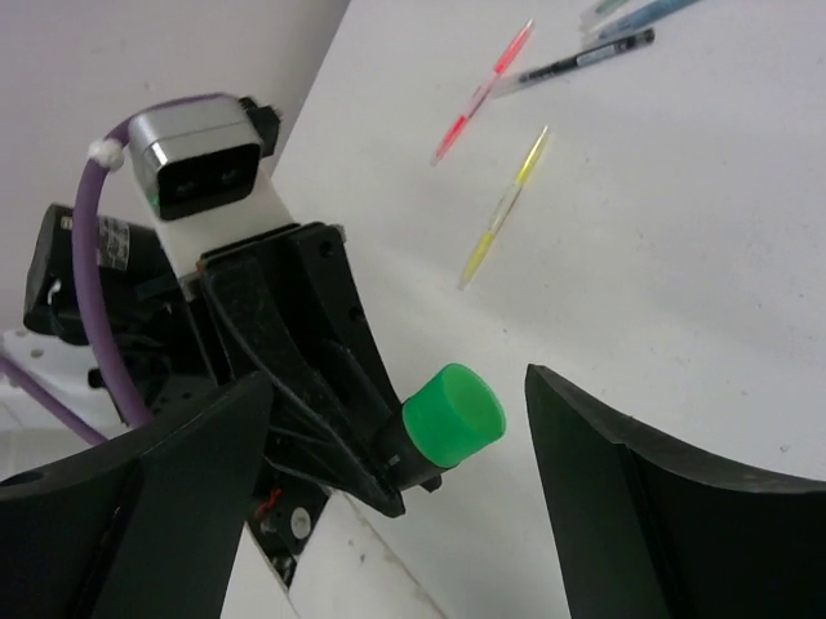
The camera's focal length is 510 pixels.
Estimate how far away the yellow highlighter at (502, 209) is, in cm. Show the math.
True span ≈ 15.5 cm
Opposite edges: (460, 289), (547, 127)
Apparent span = √((547 - 460)² + (289 - 127)²) = 184 px
Depth = focal length × true span / apparent span = 510 × 15.5 / 184 = 43.0 cm
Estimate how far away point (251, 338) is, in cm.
20.2
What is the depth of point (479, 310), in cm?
43.5
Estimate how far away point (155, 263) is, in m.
0.262
